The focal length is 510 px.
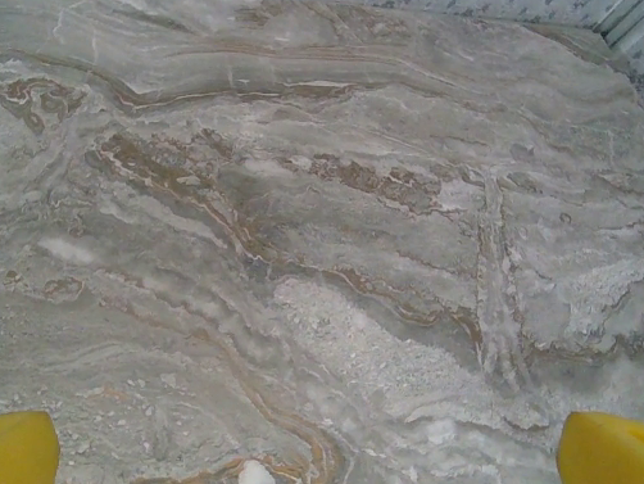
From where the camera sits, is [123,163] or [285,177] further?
[285,177]

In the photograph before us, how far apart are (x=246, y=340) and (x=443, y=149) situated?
26.7 cm

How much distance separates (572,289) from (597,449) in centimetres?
40.5

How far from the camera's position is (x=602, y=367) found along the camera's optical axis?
1.388 ft

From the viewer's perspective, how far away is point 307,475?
30.0 cm

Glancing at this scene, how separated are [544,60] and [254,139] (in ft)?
1.324

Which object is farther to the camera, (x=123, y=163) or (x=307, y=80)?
(x=307, y=80)

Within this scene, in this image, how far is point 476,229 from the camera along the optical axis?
444 mm

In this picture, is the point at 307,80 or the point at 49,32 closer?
the point at 49,32

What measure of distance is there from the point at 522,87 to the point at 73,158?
0.470 metres

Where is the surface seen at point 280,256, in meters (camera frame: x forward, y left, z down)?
(0.361, 0.030, 0.010)

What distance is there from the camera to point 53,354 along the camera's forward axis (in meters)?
0.279

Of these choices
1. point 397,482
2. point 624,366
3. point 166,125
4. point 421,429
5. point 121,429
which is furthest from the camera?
point 624,366

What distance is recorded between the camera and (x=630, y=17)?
0.700 meters

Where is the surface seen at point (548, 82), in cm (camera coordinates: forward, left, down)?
(59.1, -26.0, -18.3)

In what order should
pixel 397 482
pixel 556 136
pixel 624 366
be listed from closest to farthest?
pixel 397 482
pixel 624 366
pixel 556 136

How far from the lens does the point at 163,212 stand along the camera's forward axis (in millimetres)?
344

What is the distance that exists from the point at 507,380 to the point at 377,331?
0.110 meters

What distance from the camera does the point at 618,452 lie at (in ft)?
0.266

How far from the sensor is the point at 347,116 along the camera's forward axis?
450 millimetres

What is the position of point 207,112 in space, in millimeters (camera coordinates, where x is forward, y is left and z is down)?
(397, 91, -103)

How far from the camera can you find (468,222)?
0.444 metres

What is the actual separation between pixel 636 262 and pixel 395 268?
0.897 feet
